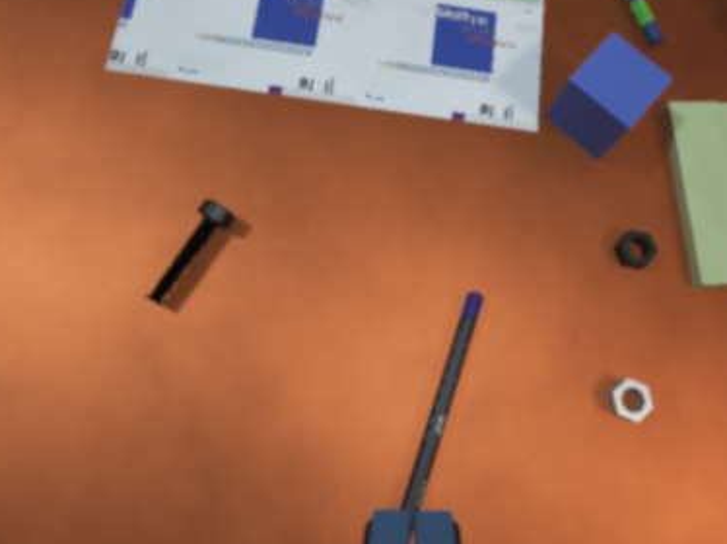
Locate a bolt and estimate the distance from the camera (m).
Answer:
(193, 245), 0.251 m

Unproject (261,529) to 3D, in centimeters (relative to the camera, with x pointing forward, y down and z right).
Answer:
(23.6, 10.2, -3.9)

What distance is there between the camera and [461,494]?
0.240 metres

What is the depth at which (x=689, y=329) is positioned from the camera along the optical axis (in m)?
0.257

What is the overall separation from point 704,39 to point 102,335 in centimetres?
33.4

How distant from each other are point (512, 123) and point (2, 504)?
0.271m

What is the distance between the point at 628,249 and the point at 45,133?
273 mm

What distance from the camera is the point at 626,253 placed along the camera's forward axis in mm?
256

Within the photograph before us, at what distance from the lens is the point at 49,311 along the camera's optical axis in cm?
25.4

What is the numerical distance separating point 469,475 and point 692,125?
0.202 meters

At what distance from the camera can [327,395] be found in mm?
248

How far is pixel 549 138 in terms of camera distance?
0.277 meters

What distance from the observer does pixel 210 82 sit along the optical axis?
0.280 m

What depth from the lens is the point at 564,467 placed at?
243 millimetres

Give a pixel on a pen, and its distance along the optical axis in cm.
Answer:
(442, 407), 24.0 cm

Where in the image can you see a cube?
(607, 96)

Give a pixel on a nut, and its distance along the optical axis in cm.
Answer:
(640, 401), 24.5 cm

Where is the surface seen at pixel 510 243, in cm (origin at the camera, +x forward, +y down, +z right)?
(26.5, -1.3, 7.0)
